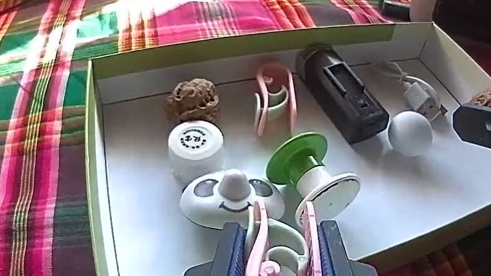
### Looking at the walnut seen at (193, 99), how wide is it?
I'd estimate 2.8 centimeters.

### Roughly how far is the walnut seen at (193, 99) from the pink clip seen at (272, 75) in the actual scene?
5.8 centimeters

